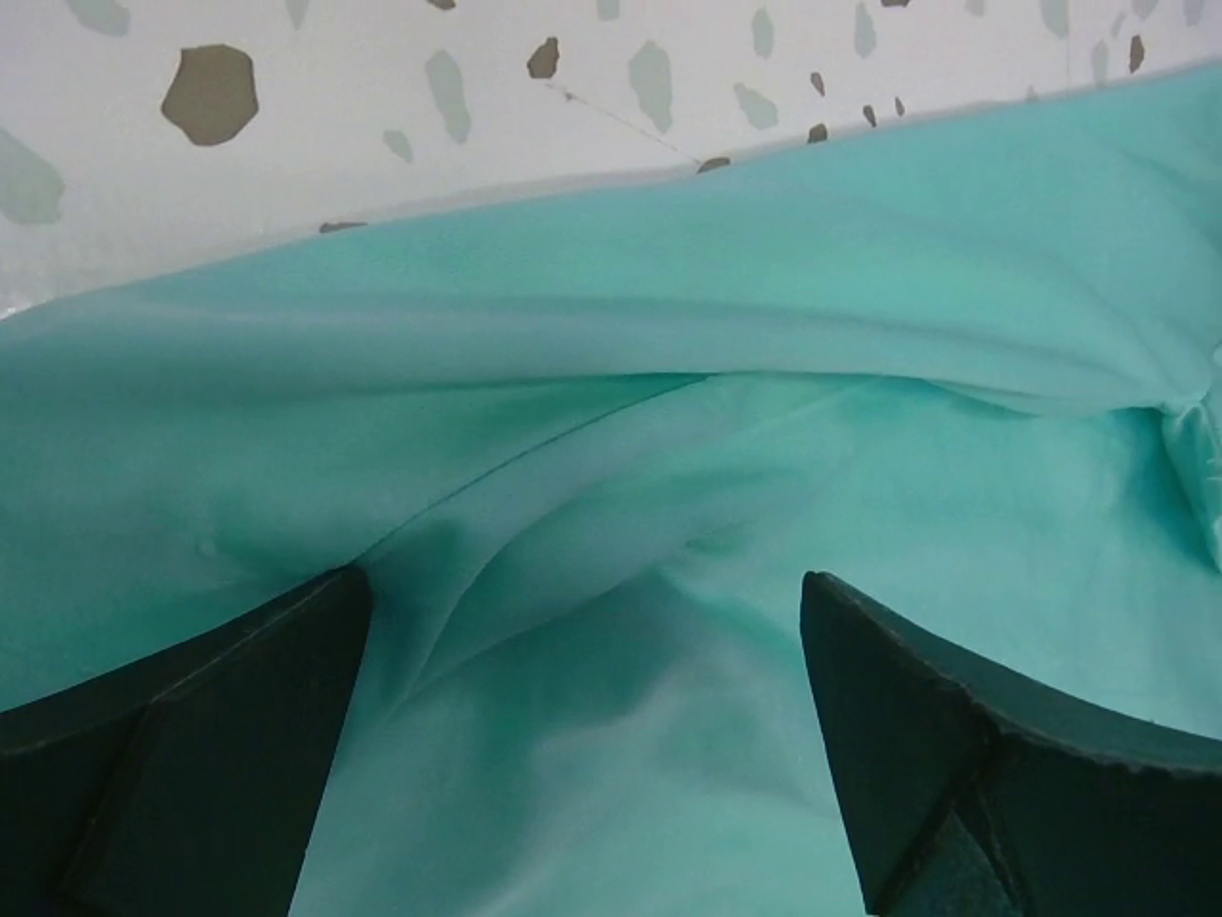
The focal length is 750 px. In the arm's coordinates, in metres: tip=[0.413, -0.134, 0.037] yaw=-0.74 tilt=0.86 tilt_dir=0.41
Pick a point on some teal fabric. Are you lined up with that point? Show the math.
Teal fabric: pixel (905, 362)
Spot straight below the gripper: (534, 561)
Gap right in the picture ≈ 0.107 m
Gap up in the picture ≈ 0.049 m
Picture right, in the arm's axes = (cos(yaw), sin(yaw)) = (cos(-0.74), sin(-0.74)) = (0.738, -0.674)
Picture up, in the arm's axes = (-sin(yaw), cos(yaw)) = (0.674, 0.738)
Move = gap right × picture right + gap up × picture up = 0.107 × (0.738, -0.674) + 0.049 × (0.674, 0.738) = (0.112, -0.036) m
New position = tip + move = (0.413, -0.134) + (0.112, -0.036) = (0.525, -0.170) m
Distance to move = √(0.112² + (-0.036)²) = 0.118 m
Lined up (within 0.02 m)? 0.118 ≥ 0.02, so no
